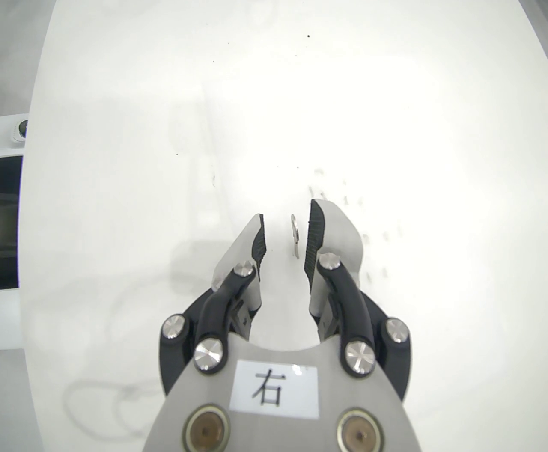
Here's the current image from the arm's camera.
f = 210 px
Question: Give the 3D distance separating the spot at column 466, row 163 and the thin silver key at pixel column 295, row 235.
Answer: roughly 16.9 cm

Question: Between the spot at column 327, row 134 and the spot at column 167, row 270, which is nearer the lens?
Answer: Going with the spot at column 167, row 270.

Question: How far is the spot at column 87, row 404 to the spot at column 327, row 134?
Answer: Around 27.9 cm.

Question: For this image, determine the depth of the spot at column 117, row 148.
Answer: About 15.5 cm.

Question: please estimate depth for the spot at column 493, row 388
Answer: Estimated at 15.2 cm.

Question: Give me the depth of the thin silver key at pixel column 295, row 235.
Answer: Roughly 15.5 cm.

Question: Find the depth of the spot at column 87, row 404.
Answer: The camera is 12.6 cm from the spot at column 87, row 404.

